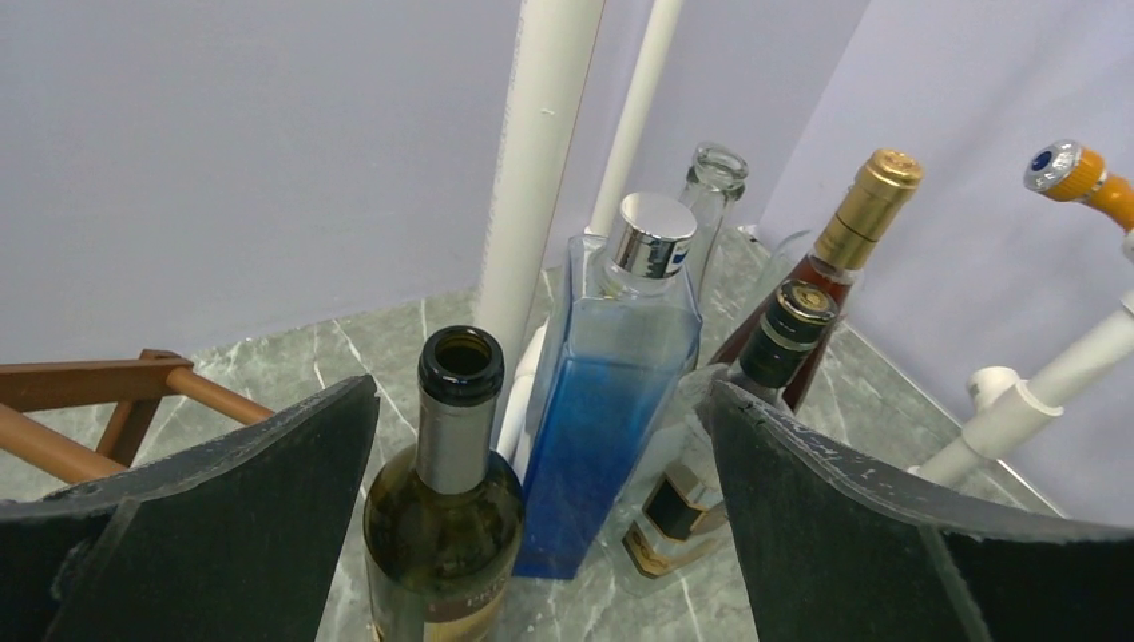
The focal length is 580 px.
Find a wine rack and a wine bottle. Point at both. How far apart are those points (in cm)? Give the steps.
Wine rack: at (94, 403), depth ≈ 27.3 cm
Wine bottle: at (448, 494), depth ≈ 22.9 cm
Difference across the image ≈ 18.2 cm
Depth difference = 27.3 - 22.9 = 4.4 cm
Straight-line distance = √(difference across the image² + depth difference²) = √(18.2² + 4.4²) = 18.7 cm
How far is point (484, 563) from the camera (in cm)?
25.1
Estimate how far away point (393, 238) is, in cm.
55.6
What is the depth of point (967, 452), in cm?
46.1
